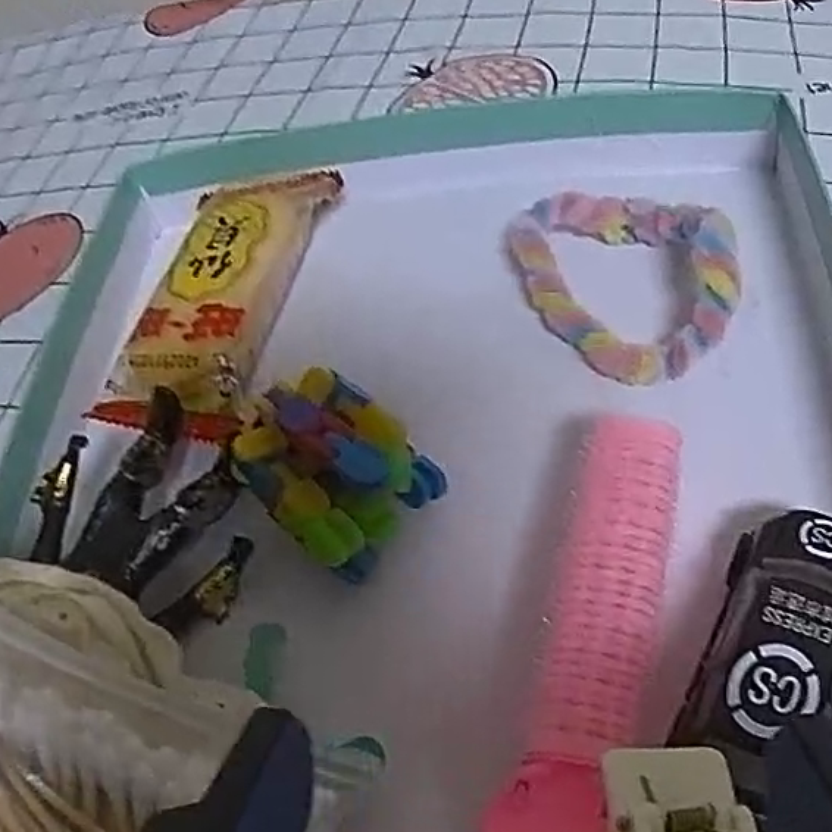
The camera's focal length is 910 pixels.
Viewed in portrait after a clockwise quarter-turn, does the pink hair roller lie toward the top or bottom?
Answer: bottom
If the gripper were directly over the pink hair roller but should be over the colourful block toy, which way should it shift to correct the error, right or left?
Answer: left
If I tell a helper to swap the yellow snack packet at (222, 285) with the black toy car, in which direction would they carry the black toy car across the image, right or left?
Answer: left
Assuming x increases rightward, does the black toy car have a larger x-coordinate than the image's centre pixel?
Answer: yes
